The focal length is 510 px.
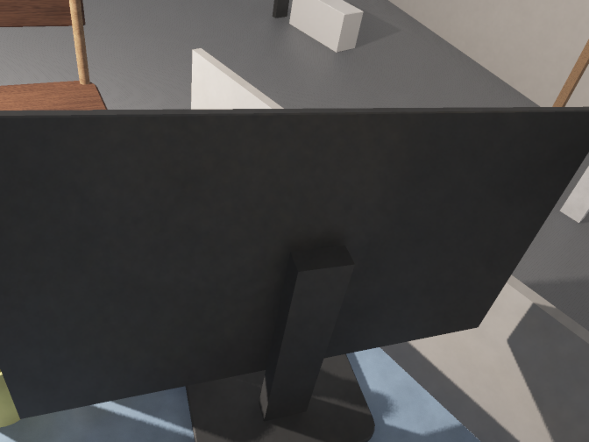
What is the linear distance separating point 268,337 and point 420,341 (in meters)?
0.385

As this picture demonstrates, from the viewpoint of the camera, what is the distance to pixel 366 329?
60.7 centimetres

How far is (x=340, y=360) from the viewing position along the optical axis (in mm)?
710

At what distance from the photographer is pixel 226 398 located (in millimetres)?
645

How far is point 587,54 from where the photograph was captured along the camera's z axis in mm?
2162

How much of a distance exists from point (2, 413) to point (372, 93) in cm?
257.2

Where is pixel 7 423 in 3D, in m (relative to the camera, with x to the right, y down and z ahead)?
(-0.318, 0.224, 0.593)

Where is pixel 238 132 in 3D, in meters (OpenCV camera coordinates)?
(-0.039, -0.062, 0.368)

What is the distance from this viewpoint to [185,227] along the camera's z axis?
41.5 centimetres

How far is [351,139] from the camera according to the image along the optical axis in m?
0.402

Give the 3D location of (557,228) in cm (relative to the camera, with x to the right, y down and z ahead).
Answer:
(114.6, 3.3, 218.2)

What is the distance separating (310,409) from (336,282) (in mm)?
248

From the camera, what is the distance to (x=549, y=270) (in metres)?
1.967

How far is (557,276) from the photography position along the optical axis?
194.7 cm

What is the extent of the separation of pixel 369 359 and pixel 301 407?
5.56 inches

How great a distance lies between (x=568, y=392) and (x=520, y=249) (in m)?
0.232

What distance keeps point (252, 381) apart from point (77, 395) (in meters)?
0.218

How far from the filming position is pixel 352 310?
0.571 metres
